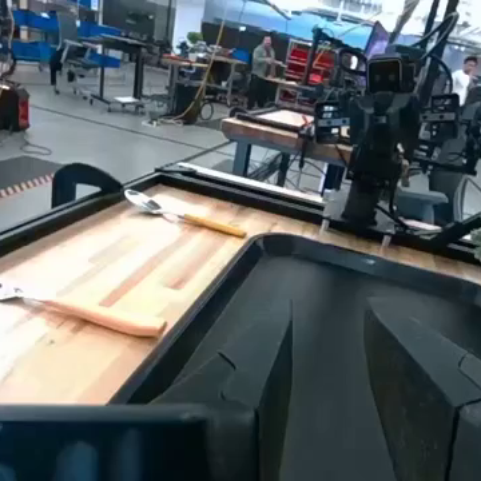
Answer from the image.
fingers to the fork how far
The fingertips are 312 mm from the fork.

